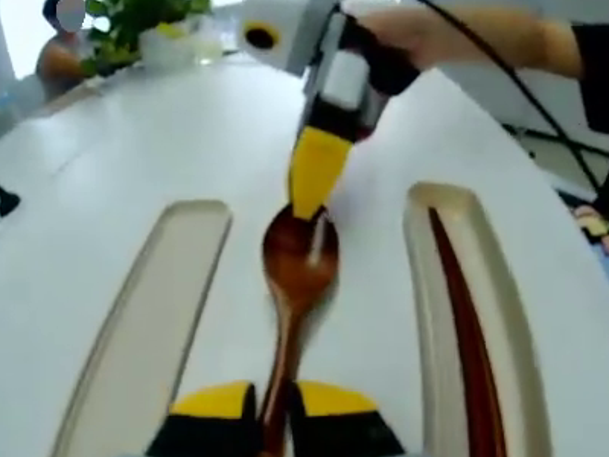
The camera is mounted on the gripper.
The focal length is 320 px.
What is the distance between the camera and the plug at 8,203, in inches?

Its depth is about 10.0 in.

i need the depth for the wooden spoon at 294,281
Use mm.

Around 158 mm.

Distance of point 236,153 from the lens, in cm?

Somewhere near 30.1 cm.

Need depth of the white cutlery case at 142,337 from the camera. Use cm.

Its depth is about 15.0 cm.

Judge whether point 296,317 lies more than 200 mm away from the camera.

no

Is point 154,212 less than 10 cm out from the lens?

no

